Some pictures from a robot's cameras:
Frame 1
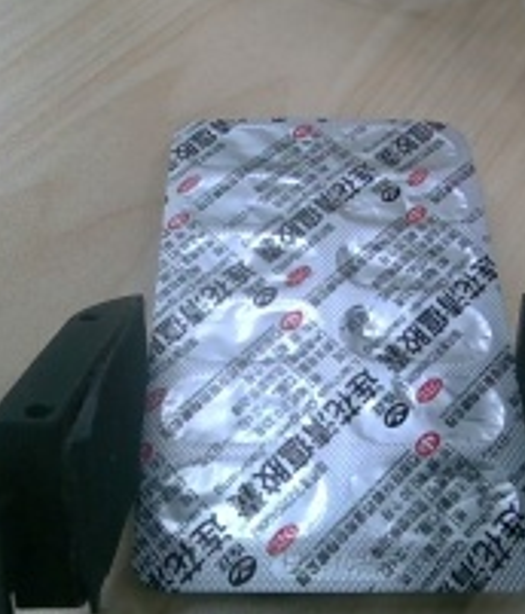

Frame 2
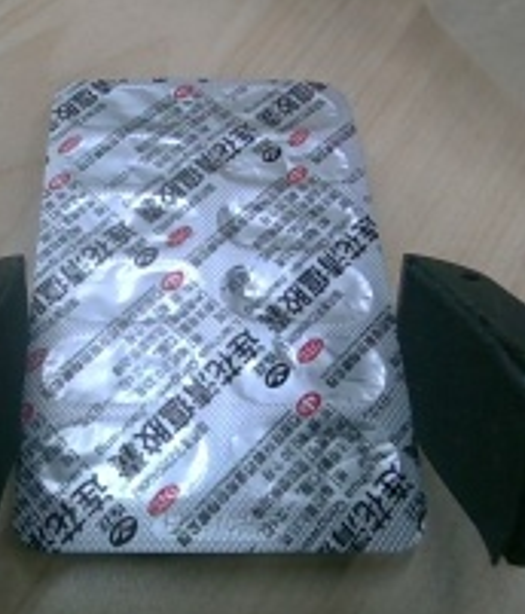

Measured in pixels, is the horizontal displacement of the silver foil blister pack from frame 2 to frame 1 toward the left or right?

Right.

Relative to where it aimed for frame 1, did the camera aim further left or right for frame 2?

Right.

